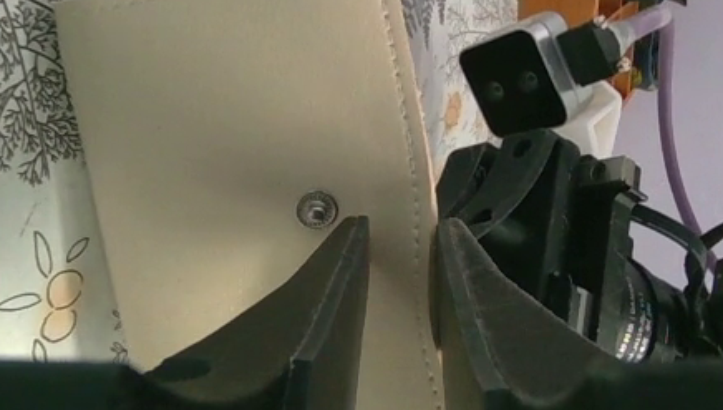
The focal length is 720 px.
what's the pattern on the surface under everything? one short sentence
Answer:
It's a pale surface printed with dark line drawings of plants and round, fruit-like shapes.
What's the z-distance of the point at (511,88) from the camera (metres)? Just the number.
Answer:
0.273
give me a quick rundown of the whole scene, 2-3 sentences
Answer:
A beige, stitched-edge panel with a round metal snap or stud lies on a pale surface with a plant print. Dark gripper fingers reach in from the bottom, with one on each side of the panel's right edge. On the right there's black robot hardware with a small boxy camera-like device and cables, with some orange items and a light purple area behind it.
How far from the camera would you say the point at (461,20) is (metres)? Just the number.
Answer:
0.347
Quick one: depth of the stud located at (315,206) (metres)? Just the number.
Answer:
0.150
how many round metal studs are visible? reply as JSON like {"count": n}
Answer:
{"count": 1}
